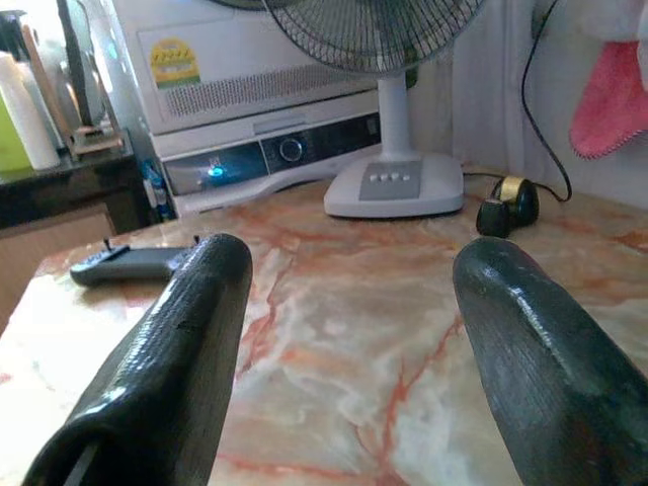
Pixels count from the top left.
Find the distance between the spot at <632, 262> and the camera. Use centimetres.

47.0cm.

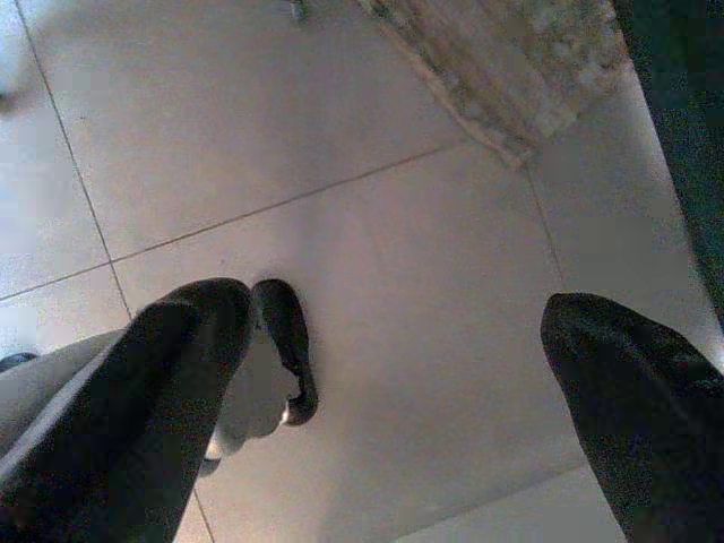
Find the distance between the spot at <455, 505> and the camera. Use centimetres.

60.1cm.

